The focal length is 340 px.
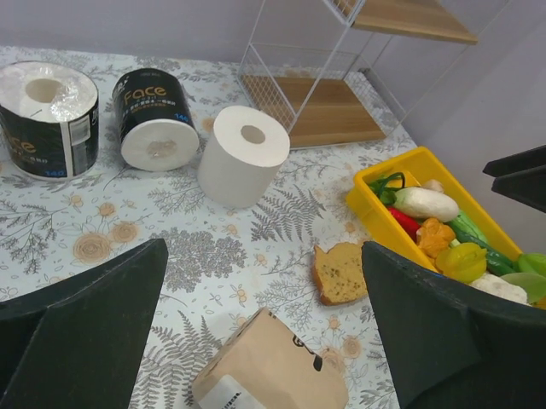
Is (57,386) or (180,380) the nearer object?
(57,386)

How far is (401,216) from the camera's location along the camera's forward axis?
0.582 meters

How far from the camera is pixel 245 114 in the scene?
468 mm

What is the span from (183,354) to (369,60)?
86.6 centimetres

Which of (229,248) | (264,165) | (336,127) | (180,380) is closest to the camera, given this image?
(180,380)

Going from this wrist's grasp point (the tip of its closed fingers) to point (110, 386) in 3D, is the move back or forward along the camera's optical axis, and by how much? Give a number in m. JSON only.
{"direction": "back", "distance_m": 0.052}

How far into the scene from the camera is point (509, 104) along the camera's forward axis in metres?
0.666

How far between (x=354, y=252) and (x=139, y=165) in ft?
1.104

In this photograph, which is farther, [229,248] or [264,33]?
[264,33]

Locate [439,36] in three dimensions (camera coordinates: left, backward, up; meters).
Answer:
(-0.268, -0.511, 0.265)

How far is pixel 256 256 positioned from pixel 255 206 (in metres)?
0.084

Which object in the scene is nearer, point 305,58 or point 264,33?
point 264,33

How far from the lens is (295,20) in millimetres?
707

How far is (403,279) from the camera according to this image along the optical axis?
0.105m

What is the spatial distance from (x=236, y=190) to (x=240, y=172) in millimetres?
37

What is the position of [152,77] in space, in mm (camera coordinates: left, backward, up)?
(152, -442, 173)

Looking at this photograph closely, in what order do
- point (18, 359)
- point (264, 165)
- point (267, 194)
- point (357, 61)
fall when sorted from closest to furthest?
point (18, 359) → point (264, 165) → point (267, 194) → point (357, 61)

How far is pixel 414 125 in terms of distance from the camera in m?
0.851

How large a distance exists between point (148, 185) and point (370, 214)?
35.3 cm

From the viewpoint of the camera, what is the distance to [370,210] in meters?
0.555

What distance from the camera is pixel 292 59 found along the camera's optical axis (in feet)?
2.568

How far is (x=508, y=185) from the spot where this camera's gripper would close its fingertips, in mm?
241

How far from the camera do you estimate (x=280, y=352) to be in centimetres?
30.9

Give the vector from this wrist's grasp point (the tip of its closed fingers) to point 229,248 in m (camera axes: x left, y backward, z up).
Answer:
(0.048, -0.310, -0.038)

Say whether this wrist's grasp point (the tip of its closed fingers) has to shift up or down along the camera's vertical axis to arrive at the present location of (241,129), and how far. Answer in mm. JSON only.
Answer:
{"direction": "up", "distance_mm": 124}

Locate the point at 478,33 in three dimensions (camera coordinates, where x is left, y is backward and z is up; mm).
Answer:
(-444, -692, 365)

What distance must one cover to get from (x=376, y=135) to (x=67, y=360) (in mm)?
742
